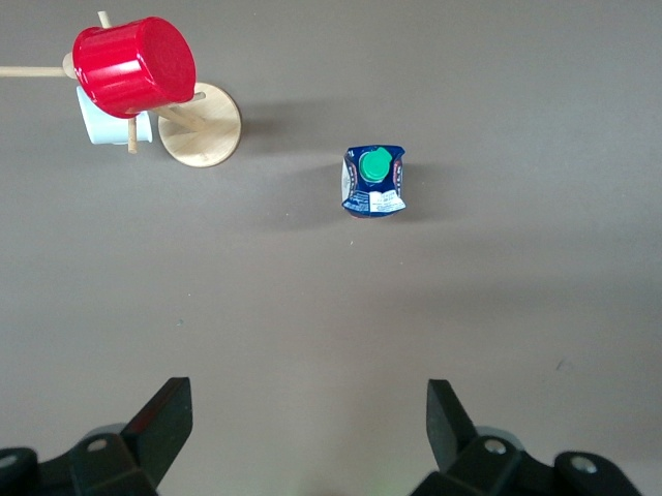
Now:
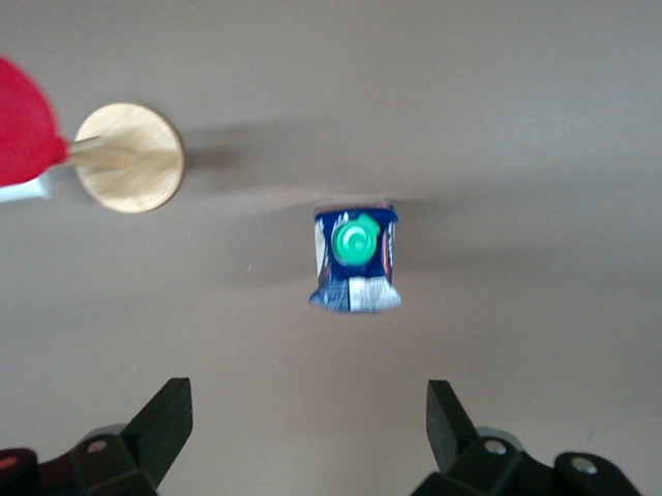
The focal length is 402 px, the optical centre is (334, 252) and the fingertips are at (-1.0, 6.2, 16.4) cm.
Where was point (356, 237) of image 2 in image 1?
[375, 161]
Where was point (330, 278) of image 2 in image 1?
[357, 190]
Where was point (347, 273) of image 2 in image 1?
[368, 187]
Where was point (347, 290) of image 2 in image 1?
[368, 198]
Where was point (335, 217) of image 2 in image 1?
[361, 149]
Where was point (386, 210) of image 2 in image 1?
[396, 146]
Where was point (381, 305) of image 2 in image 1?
[392, 209]
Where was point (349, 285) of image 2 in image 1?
[369, 195]
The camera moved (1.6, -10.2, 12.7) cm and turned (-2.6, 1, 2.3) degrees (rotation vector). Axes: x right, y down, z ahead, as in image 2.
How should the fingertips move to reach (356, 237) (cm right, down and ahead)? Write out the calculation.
In image 1: (375, 161)
Lens distortion: small
Corrected for the turn = (375, 161) rotated by (2.6, -1, -2.3) degrees = (364, 140)
Parallax in y = 140 - 237 = -97 px
Pixels from centre = 140 - 252 = -112 px
Depth = (focal length · move down - pixels from centre · move ahead) / parallax = (402 · (-10.2) - (-112) · 12.7) / (-97) = (-4100.4 - (-1422.4)) / (-97) = -2678 / (-97) = 27.6 cm
Right of the camera = (x - centre x) · depth / focal length = (356 - 334) · 27.6 / 402 = 1.5 cm
Down from the camera = (y - centre y) · depth / focal length = (237 - 252) · 27.6 / 402 = -1.0 cm
Offset = (right, down, depth) - fingertips = (1.5, -1.0, 27.6) - (-1.0, 6.2, 16.4) = (2.5, -7.2, 11.2) cm
Would closing now pinch that exact spot? no
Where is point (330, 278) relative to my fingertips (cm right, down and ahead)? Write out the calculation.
In image 1: (357, 190)
Lens distortion: small
Corrected for the turn = (357, 190) rotated by (2.6, -1, -2.3) degrees = (347, 170)
Parallax in y = 170 - 278 = -108 px
Pixels from centre = 170 - 252 = -82 px
Depth = (focal length · move down - pixels from centre · move ahead) / parallax = (402 · (-10.2) - (-82) · 12.7) / (-108) = (-4100.4 - (-1041.4)) / (-108) = -3059 / (-108) = 28.3 cm
Right of the camera = (x - centre x) · depth / focal length = (330 - 334) · 28.3 / 402 = -0.3 cm
Down from the camera = (y - centre y) · depth / focal length = (278 - 252) · 28.3 / 402 = 1.8 cm
Offset = (right, down, depth) - fingertips = (-0.3, 1.8, 28.3) - (-1.0, 6.2, 16.4) = (0.7, -4.4, 11.9) cm
Would closing now pinch that exact spot? no
